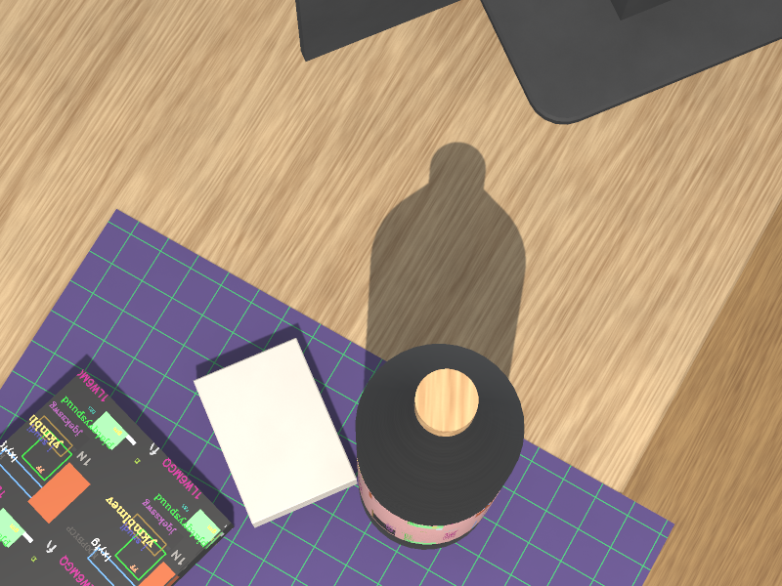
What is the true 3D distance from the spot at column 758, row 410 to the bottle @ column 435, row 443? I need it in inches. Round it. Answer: 48 inches
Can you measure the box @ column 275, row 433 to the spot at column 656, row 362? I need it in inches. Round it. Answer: 10 inches
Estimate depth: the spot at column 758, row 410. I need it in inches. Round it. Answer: 76 inches
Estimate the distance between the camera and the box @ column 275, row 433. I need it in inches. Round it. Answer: 41 inches
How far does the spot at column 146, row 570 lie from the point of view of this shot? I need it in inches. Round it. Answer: 40 inches
